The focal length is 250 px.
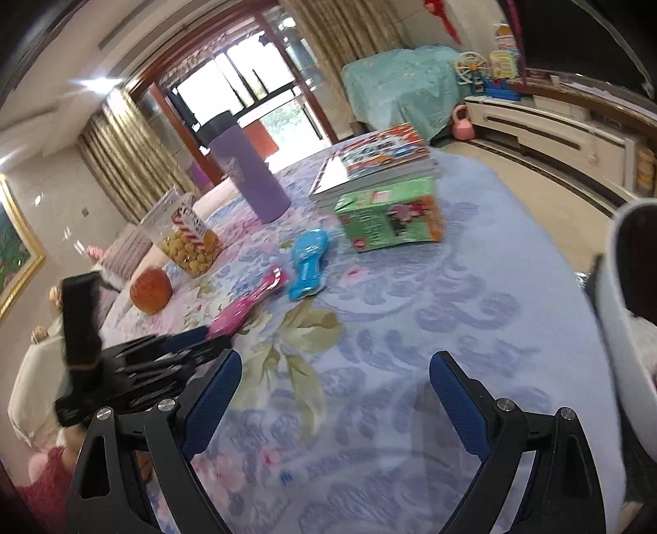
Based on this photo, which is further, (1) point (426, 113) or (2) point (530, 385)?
(1) point (426, 113)

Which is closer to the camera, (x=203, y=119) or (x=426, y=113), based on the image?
(x=426, y=113)

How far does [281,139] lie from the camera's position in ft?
10.288

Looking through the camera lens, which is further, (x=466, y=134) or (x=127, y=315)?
(x=466, y=134)

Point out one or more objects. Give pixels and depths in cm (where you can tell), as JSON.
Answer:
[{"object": "white-rimmed bin", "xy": [619, 329]}, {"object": "orange", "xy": [150, 289], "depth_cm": 36.3}, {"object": "green carton", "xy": [390, 221], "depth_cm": 19.6}, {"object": "purple bottle", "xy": [255, 181], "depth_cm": 34.5}]

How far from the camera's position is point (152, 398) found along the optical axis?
5.20 inches

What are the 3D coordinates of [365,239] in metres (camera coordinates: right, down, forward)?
(0.026, -0.038, 0.216)

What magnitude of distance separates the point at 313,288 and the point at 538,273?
170 millimetres

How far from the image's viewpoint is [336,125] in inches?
85.18

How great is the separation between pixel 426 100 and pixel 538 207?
1005mm

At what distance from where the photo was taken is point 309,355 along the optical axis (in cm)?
16.7

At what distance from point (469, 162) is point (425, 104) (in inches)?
56.83

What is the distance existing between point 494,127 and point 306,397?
1.642 meters

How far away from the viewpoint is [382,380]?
13.2 centimetres

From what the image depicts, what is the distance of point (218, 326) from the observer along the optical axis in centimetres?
21.3

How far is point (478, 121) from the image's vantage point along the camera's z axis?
116.1cm

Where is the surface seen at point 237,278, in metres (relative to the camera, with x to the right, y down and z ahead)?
(-0.126, -0.006, 0.311)

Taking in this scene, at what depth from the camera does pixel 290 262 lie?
271 millimetres
